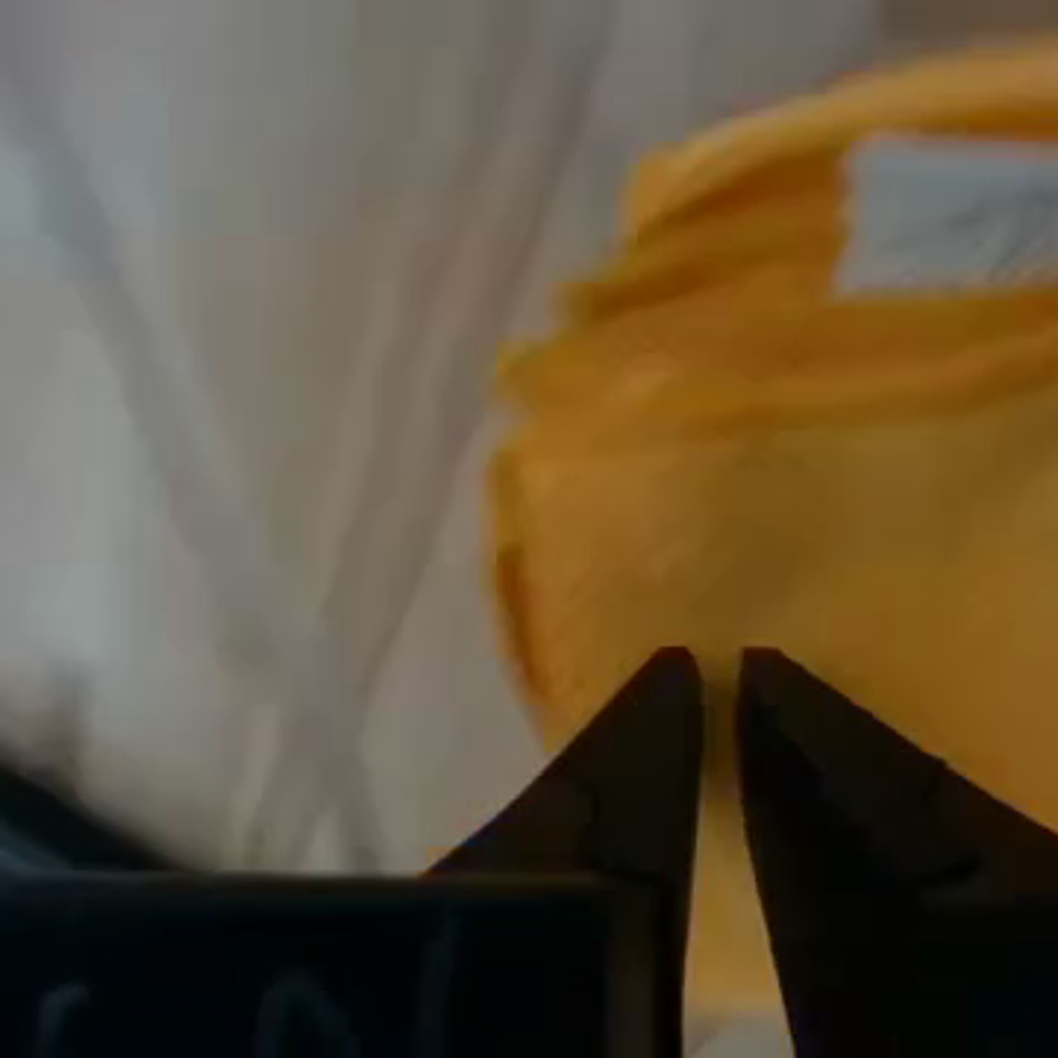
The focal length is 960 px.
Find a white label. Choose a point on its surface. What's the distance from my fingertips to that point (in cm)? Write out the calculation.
Where the fingertips would meet: at (733, 705), depth ≈ 11.0 cm
White label: at (965, 204), depth ≈ 12.1 cm
Forward = object depth - fingertip depth = 12.1 - 11.0 = 1.1 cm
Right of the fingertips ≈ 3.1 cm
Down from the fingertips ≈ -6.2 cm
Total distance = √(forward² + right² + down²) = √(1.1² + 3.1² + (-6.2)²) = 7.0 cm
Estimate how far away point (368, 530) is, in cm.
18.4
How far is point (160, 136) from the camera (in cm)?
15.8
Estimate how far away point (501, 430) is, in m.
0.163
